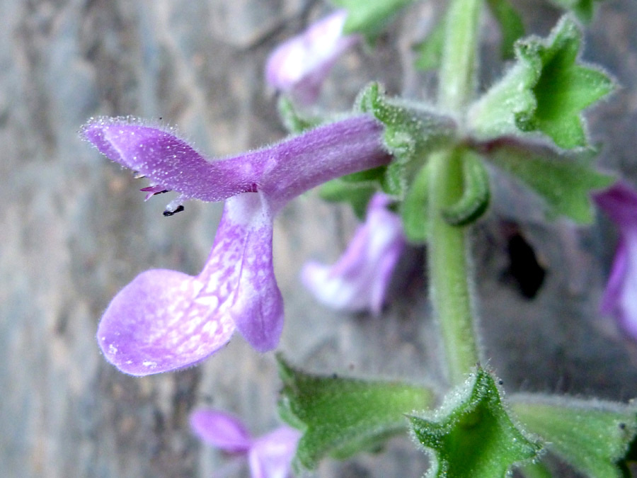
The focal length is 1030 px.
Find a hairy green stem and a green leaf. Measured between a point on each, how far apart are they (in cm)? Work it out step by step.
Hairy green stem: pixel (450, 269), depth: about 5.7 cm
Green leaf: pixel (345, 411), depth: about 5.4 cm
Gap across the image: about 1.0 cm
Depth gap = 5.7 - 5.4 = 0.3 cm
Distance = sqrt(gap across the image^2 + depth gap^2) = sqrt(1.0^2 + 0.3^2) = 1.0 cm
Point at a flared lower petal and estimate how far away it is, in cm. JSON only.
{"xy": [254, 271], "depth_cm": 4.5}
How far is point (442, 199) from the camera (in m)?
0.059
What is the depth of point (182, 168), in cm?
4.5
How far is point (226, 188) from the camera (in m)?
0.046
